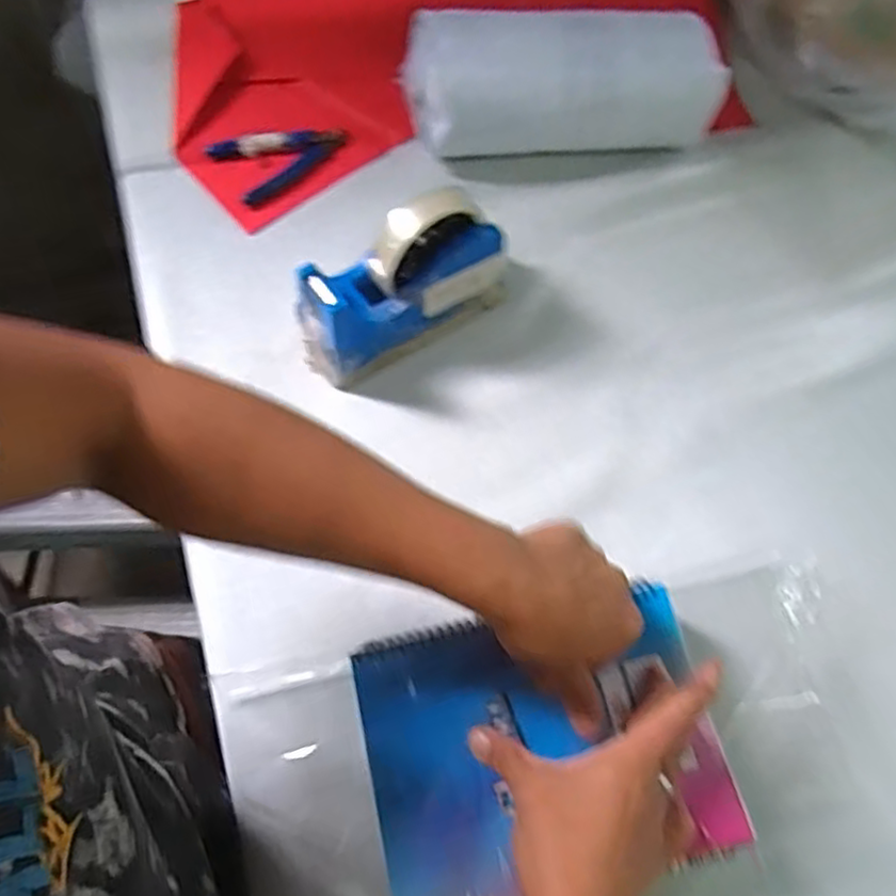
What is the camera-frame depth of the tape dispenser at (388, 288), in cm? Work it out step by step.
Edge pixels: (304, 348), (501, 231)
True size parallel to the image plane ≈ 16.9 cm
Size in the image = sqrt((501 - 304)^2 + (348 - 231)^2) = 229 px
Focal length ≈ 720 px
Distance = focal length * true size / size in the image = 720 * 16.9 / 229 = 53.1 cm
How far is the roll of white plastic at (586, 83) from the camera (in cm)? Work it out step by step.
Edge pixels: (402, 83), (731, 83)
True size parallel to the image plane ≈ 28.5 cm
Size in the image = 731 - 402 = 329 px
Distance = focal length * true size / size in the image = 720 * 28.5 / 329 = 62.4 cm
